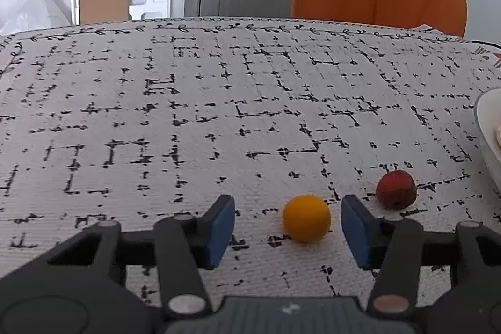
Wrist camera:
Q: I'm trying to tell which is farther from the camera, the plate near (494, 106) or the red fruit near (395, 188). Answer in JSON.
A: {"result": "plate"}
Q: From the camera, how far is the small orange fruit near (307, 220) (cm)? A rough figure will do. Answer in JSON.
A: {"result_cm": 17}
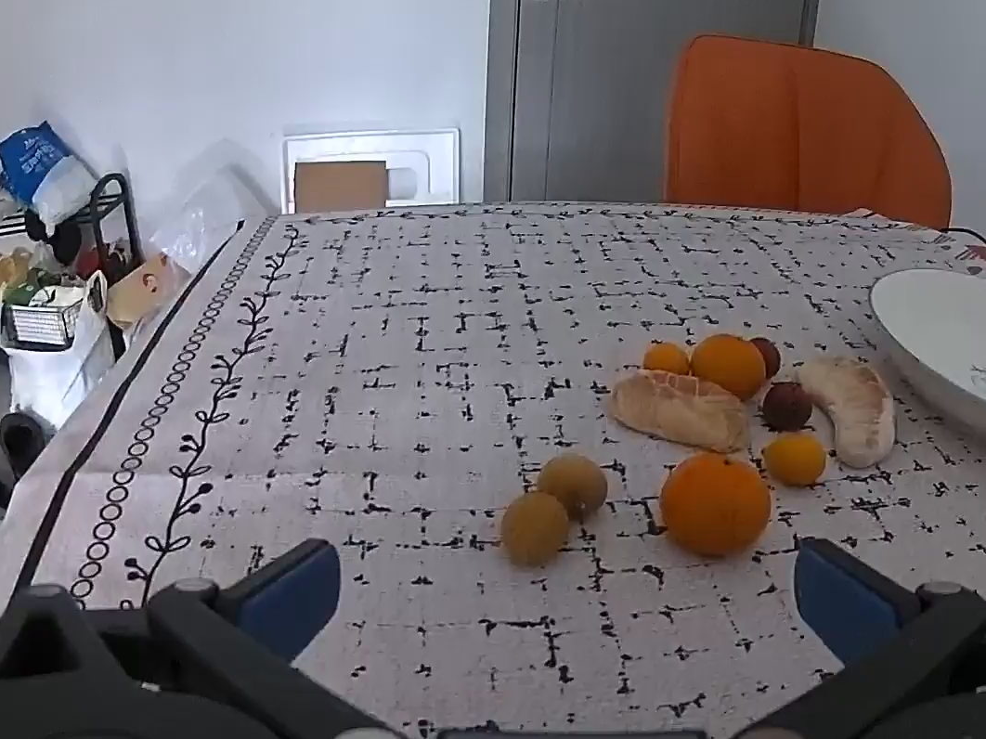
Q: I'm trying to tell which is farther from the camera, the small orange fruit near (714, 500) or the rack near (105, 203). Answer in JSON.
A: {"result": "rack"}
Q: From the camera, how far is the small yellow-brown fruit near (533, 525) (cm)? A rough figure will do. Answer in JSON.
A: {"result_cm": 25}
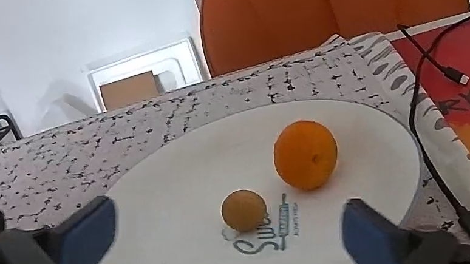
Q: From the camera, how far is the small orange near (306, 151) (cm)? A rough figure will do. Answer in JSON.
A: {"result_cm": 29}
